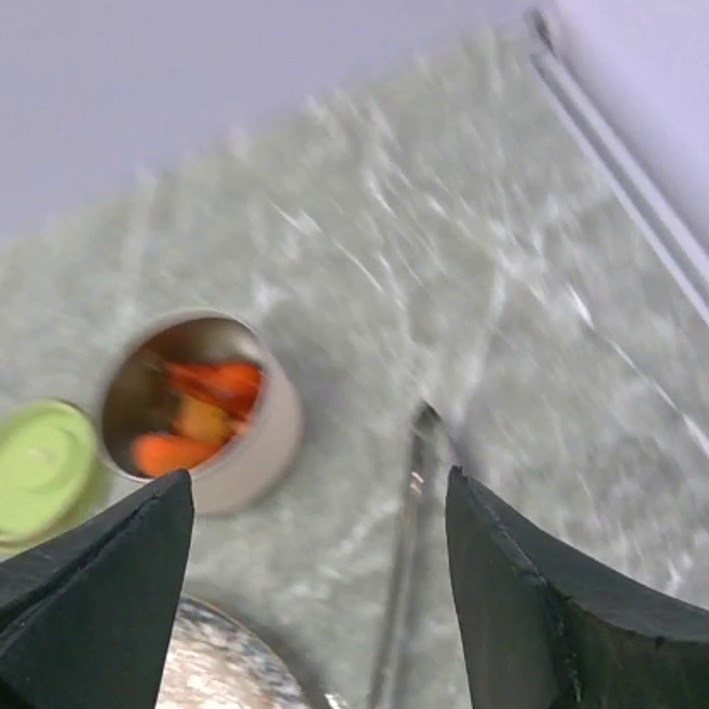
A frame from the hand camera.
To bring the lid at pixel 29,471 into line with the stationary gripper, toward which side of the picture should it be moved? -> right
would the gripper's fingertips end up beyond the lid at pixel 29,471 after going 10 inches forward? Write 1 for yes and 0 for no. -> 1
